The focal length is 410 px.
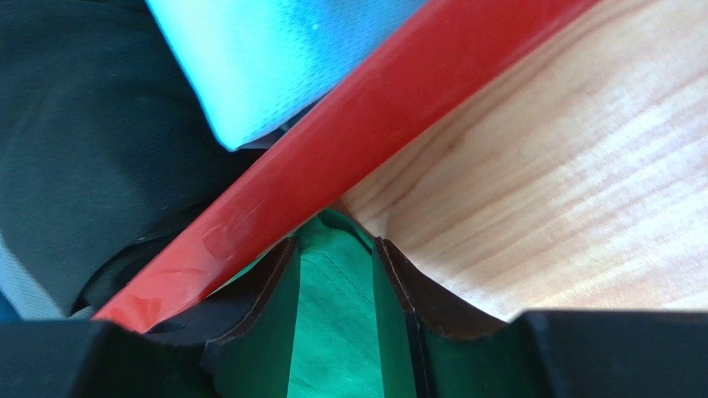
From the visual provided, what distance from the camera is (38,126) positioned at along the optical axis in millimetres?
122

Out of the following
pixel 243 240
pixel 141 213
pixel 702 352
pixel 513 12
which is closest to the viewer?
pixel 702 352

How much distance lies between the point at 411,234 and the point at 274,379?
0.08m

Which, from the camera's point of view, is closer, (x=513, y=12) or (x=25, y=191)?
(x=513, y=12)

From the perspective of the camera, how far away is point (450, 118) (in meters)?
0.13

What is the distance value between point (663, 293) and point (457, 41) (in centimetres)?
10.7

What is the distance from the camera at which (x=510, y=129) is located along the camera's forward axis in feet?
0.42

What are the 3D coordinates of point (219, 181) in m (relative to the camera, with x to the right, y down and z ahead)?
(-0.042, -0.006, 0.128)

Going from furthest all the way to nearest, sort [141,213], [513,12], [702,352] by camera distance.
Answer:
[141,213]
[513,12]
[702,352]

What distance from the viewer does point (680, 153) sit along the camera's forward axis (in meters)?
0.11

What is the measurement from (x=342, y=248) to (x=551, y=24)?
0.11 m

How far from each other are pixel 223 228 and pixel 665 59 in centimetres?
12.0

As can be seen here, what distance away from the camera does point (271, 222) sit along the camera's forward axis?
3.62 inches

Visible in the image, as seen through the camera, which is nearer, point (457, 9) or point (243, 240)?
point (457, 9)

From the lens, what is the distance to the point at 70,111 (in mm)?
123

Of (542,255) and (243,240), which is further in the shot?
(542,255)

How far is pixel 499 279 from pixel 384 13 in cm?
9.4

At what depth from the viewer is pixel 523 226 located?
0.444 ft

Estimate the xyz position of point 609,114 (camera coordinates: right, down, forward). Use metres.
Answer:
(0.071, -0.024, 0.118)

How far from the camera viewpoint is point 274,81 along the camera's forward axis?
0.10 m

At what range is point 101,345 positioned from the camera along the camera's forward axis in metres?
0.03

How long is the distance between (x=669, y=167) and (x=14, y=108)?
0.19 m

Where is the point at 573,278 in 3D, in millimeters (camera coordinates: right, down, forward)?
(70, 25, 134)
